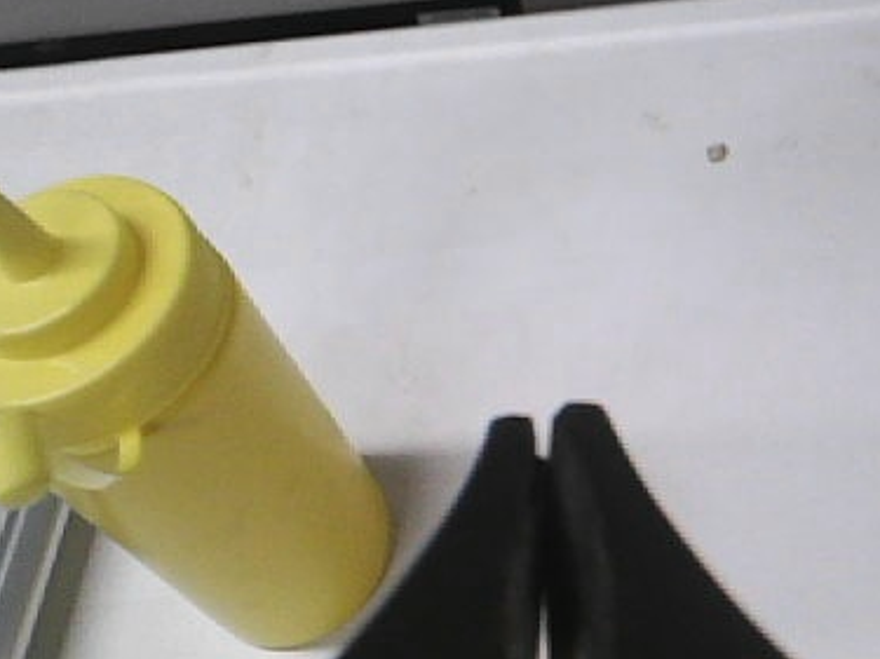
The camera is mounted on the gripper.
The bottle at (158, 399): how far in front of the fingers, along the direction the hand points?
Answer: Roughly 11.1 cm.
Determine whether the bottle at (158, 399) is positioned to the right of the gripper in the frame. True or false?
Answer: False.
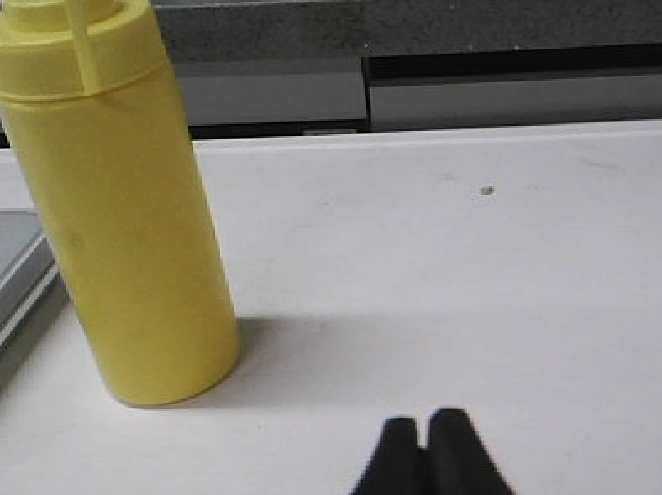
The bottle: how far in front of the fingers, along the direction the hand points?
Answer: Roughly 18.9 cm.
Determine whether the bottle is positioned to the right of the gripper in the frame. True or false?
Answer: False.
